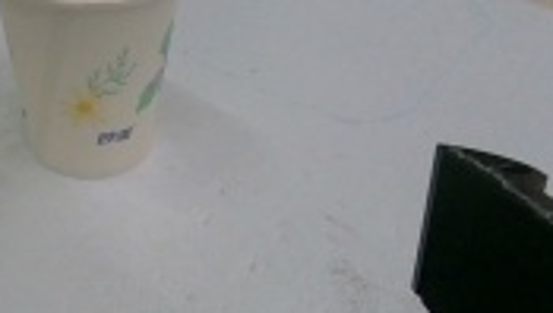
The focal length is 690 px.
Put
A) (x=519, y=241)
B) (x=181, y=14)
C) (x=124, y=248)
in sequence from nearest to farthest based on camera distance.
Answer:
(x=519, y=241)
(x=124, y=248)
(x=181, y=14)

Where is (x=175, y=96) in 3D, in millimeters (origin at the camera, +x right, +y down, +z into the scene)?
(-49, -29, 331)

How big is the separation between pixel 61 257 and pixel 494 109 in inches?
8.90

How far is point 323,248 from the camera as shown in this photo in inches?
10.36

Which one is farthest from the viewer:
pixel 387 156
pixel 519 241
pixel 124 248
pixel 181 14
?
pixel 181 14

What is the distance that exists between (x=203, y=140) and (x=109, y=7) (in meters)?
0.095

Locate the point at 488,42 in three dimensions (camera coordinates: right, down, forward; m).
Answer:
(0.112, -0.061, 0.419)

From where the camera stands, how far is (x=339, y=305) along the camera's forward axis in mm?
241

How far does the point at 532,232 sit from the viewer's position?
0.296 feet

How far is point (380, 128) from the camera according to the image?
1.098ft

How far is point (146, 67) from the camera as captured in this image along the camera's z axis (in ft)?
0.816

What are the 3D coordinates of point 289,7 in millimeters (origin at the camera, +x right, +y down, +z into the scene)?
(5, -86, 424)

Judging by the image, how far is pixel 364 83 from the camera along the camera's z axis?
0.364 m

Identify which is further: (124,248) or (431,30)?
(431,30)

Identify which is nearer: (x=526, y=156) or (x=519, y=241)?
(x=519, y=241)

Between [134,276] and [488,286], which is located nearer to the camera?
[488,286]

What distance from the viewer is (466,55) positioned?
0.404m

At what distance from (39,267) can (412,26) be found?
0.273m

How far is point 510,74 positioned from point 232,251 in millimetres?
207

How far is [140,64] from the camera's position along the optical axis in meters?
0.245

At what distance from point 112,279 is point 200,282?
0.031 meters

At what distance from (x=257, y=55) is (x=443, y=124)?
0.324ft

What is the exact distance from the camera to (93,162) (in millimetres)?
266
